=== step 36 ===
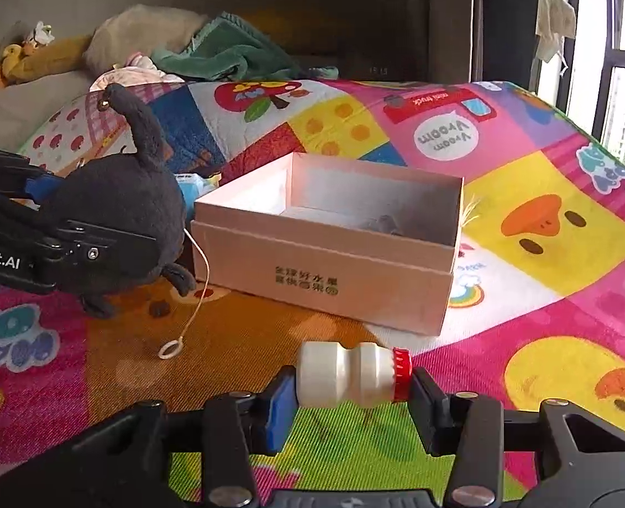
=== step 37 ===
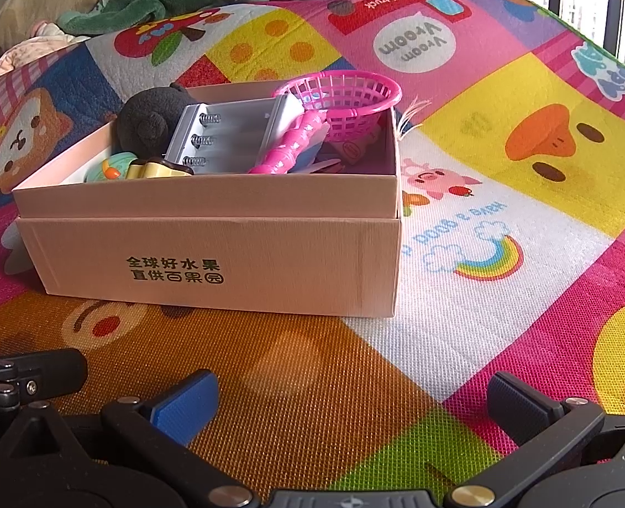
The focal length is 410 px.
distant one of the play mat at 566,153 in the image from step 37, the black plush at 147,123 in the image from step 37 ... play mat
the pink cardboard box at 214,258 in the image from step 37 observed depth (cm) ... 18
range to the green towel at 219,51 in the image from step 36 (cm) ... 102
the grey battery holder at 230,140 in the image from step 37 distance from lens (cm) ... 22
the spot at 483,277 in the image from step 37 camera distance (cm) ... 21
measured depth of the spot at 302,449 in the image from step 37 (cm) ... 14
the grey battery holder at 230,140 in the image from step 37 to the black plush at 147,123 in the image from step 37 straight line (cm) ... 6
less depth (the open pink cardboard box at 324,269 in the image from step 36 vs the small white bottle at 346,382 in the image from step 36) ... small white bottle
